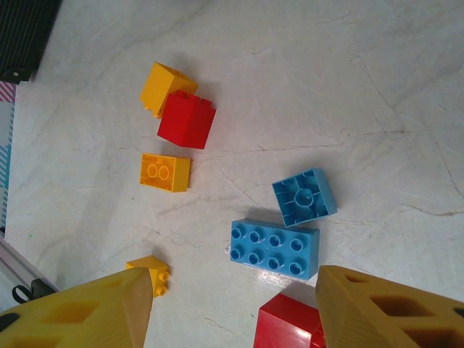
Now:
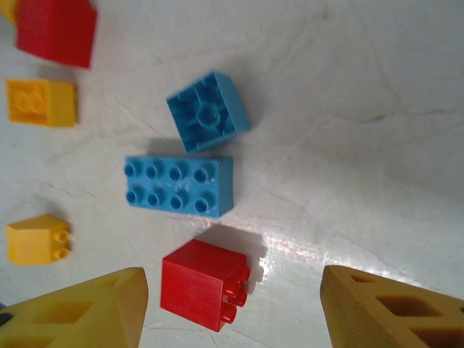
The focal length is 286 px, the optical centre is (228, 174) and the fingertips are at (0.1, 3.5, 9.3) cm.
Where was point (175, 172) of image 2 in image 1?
[274, 240]
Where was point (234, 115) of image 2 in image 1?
[327, 201]
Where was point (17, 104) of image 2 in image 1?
[148, 171]
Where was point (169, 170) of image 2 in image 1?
[269, 237]
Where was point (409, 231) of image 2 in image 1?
out of view
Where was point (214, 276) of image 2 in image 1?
[303, 329]
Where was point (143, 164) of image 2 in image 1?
[247, 229]
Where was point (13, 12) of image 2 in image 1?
[158, 110]
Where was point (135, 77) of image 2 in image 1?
[240, 159]
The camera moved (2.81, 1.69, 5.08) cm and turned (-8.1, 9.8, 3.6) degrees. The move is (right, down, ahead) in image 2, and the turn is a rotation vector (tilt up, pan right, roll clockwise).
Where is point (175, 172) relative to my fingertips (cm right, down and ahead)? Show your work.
In image 1: (274, 240)
Lens distortion: small
Without the rotation = (274, 240) rotated by (8.1, -9.8, -3.6) degrees = (227, 196)
Disparity in x = 227 - 175 = 52 px
Pixels from centre = 227 - 228 = -1 px
Depth = (focal length * move right - pixels from centre * move ahead) / disparity = (286 * 2.81 - (-1) * 5.08) / 52 = (803.66 - (-5.08)) / 52 = 808.74 / 52 = 15.6 cm
Right of the camera = (x - centre x) * depth / focal length = (175 - 228) * 15.6 / 286 = -2.9 cm
Down from the camera = (y - centre y) * depth / focal length = (172 - 174) * 15.6 / 286 = -0.1 cm
From the fingertips = (right, down, depth) - fingertips = (-2.9, -0.1, 15.6) - (0.1, 3.5, 9.3) = (-3.0, -3.6, 6.3) cm
Between the fingers? no
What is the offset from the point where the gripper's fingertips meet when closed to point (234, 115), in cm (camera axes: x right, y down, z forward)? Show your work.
In image 1: (327, 201)
Lens distortion: small
Without the rotation = (327, 201) rotated by (8.1, -9.8, -3.6) degrees = (275, 156)
Disparity in x = 275 - 234 = 41 px
Pixels from centre = 275 - 228 = 47 px
Depth = (focal length * move right - pixels from centre * move ahead) / disparity = (286 * 2.81 - 47 * 5.08) / 41 = (803.66 - 238.76) / 41 = 564.9 / 41 = 13.8 cm
Right of the camera = (x - centre x) * depth / focal length = (234 - 228) * 13.8 / 286 = 0.3 cm
Down from the camera = (y - centre y) * depth / focal length = (115 - 174) * 13.8 / 286 = -2.8 cm
From the fingertips = (right, down, depth) - fingertips = (0.3, -2.8, 13.8) - (0.1, 3.5, 9.3) = (0.2, -6.3, 4.5) cm
Between the fingers? no
